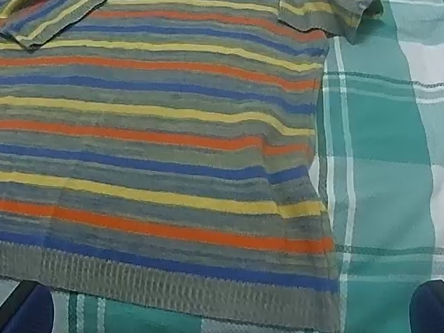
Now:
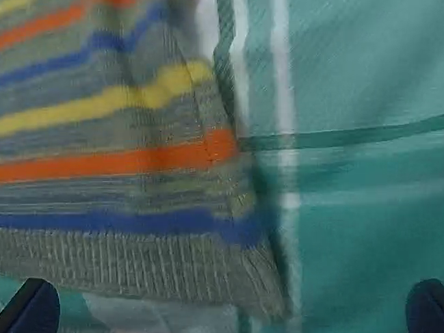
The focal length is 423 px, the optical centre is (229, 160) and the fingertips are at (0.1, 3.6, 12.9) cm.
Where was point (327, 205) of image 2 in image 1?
[362, 281]
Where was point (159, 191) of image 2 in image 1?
[284, 262]
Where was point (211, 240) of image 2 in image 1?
[308, 291]
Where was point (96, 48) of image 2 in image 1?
[257, 176]
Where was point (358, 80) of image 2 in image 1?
[383, 227]
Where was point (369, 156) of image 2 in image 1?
[382, 261]
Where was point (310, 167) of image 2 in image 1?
[356, 262]
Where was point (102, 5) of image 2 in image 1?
[259, 152]
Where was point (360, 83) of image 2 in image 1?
[383, 228]
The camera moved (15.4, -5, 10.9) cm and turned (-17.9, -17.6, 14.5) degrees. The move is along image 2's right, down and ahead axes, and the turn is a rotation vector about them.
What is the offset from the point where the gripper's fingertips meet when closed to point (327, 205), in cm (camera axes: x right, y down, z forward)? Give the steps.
Match in image 1: (362, 281)
Lens distortion: too large to triangulate
Estimated depth: about 13.7 cm
Right of the camera = (x - centre x) * depth / focal length = (327 - 229) * 13.7 / 423 = 3.2 cm
Down from the camera = (y - centre y) * depth / focal length = (205 - 160) * 13.7 / 423 = 1.5 cm
Offset = (right, down, depth) - fingertips = (3.2, 1.5, 13.7) - (0.1, 3.6, 12.9) = (3.1, -2.1, 0.8) cm
Between the fingers? no
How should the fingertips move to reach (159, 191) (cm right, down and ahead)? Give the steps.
Match in image 1: (284, 262)
Lens distortion: small
Corrected for the turn = (284, 262) rotated by (17.9, 17.6, -14.5) degrees = (432, 96)
Disparity in x = 432 - 159 = 273 px
Pixels from centre = 432 - 229 = 203 px
Depth = (focal length * move right - pixels from centre * move ahead) / disparity = (423 * 15.4 - 203 * 10.9) / 273 = (6514.2 - 2212.7) / 273 = 4301.5 / 273 = 15.8 cm
Right of the camera = (x - centre x) * depth / focal length = (159 - 229) * 15.8 / 423 = -2.6 cm
Down from the camera = (y - centre y) * depth / focal length = (191 - 160) * 15.8 / 423 = 1.2 cm
Offset = (right, down, depth) - fingertips = (-2.6, 1.2, 15.8) - (0.1, 3.6, 12.9) = (-2.7, -2.4, 2.9) cm
Between the fingers? no
